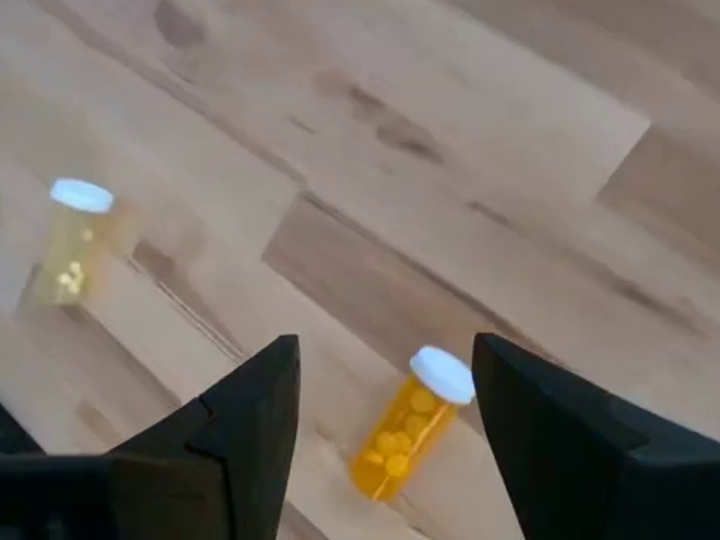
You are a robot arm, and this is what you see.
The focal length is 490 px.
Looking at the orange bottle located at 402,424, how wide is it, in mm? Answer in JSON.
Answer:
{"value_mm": 23}
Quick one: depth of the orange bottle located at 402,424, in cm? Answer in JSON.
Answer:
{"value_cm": 19.7}
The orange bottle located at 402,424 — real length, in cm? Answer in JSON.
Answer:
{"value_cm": 6.9}
